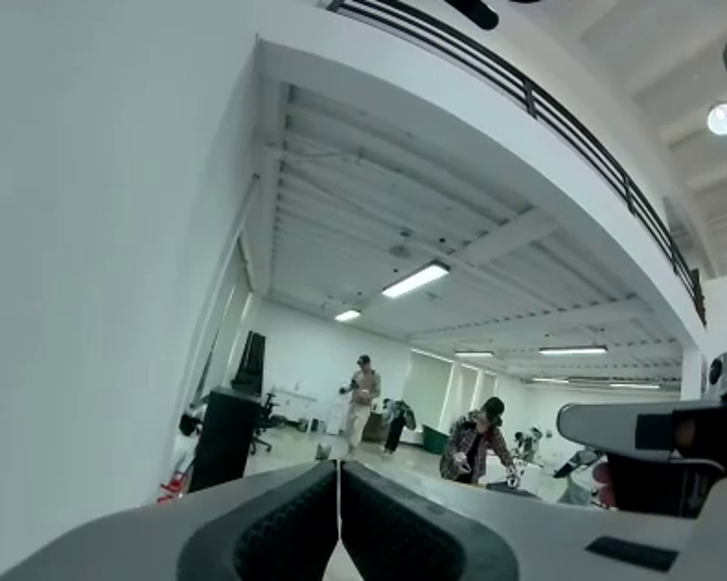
The spot at pixel (562, 291) appears at a camera distance of 2.93 m.
Between the spot at pixel (470, 352) and the spot at pixel (232, 273), the distance is 4.70 m.
Between the spot at pixel (232, 273) and the spot at pixel (470, 352), the more distant from the lens is the spot at pixel (470, 352).
From where the picture was taken, the spot at pixel (87, 252) is about 0.48 m away.
The spot at pixel (140, 188) has a depth from the camera of 0.64 m.
The estimated depth of the spot at pixel (549, 249) from the camera is 2.33 m.
Measured point to point, the spot at pixel (549, 249) and the spot at pixel (562, 291) are 0.94 m apart.
The spot at pixel (201, 118) is at a depth of 0.85 m.
